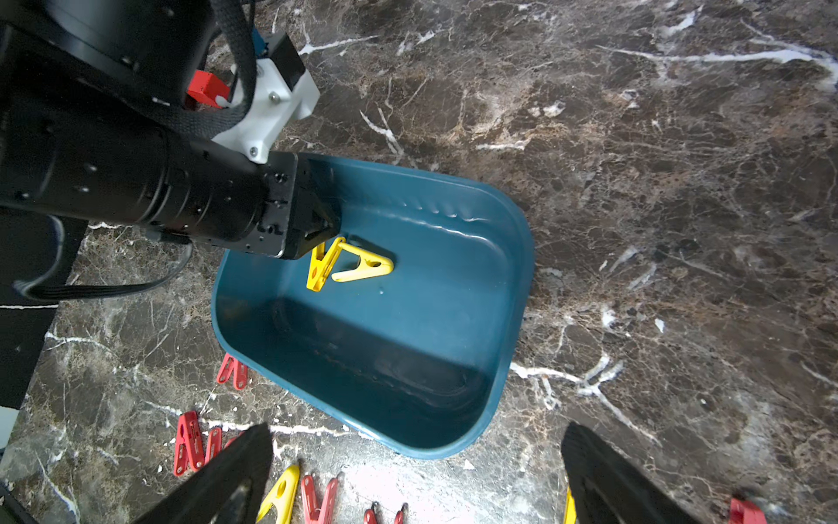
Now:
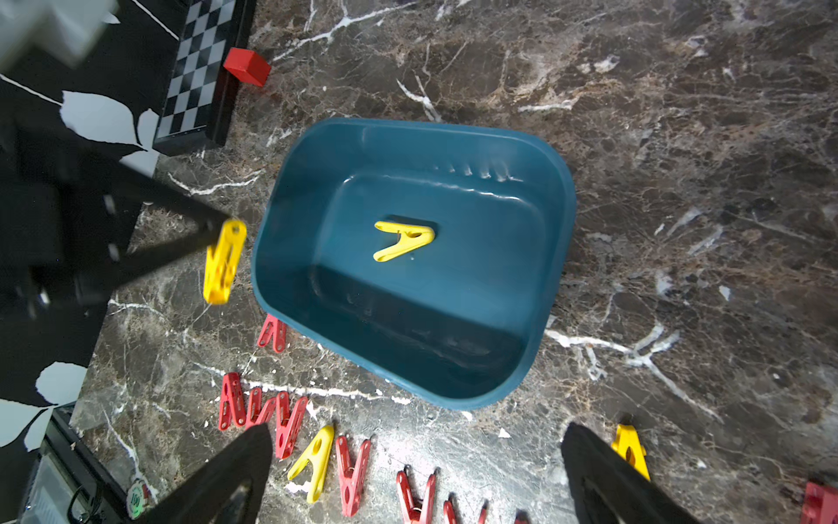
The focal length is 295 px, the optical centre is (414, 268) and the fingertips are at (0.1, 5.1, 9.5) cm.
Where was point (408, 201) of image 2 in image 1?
[373, 231]
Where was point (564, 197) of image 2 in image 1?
[522, 241]
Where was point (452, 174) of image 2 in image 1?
[419, 211]
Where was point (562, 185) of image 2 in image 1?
[520, 233]
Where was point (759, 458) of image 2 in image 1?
[691, 478]
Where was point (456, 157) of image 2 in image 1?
[422, 198]
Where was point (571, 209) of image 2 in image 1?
[529, 252]
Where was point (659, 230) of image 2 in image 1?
[603, 267]
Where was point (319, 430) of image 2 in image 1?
[284, 471]
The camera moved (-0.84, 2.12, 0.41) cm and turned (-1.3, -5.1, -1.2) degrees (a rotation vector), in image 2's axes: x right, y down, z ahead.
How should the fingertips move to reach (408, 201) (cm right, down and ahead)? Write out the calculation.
In image 1: (373, 231)
Lens distortion: small, but non-square pixels can throw off triangulation
Depth ≈ 28.1 cm
Right of the camera ≈ -0.5 cm
Down from the camera ≈ -6.0 cm
Offset = (right, down, depth) - fingertips = (-0.5, -6.0, 28.1) - (0.1, 5.1, 9.5) = (-0.6, -11.1, 18.6) cm
Between the fingers? no
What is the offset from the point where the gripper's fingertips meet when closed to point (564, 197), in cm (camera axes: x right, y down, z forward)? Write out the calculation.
In image 1: (522, 241)
Lens distortion: small
Without the rotation = (522, 241) rotated by (1.3, 5.1, 1.2) degrees = (554, 236)
Parallax in y = 236 - 197 = 39 px
Pixels from centre = 236 - 268 = -32 px
Depth = (focal length × move down - pixels from centre × move ahead) / parallax = (295 × 2.12 - (-32) × 0.41) / 39 = (625.4 - (-13.12)) / 39 = 638.52 / 39 = 16.4 cm
Right of the camera ≈ 8.4 cm
Down from the camera ≈ -3.7 cm
Offset = (right, down, depth) - fingertips = (8.4, -3.7, 16.4) - (0.1, 5.1, 9.5) = (8.3, -8.8, 6.9) cm
Between the fingers? no
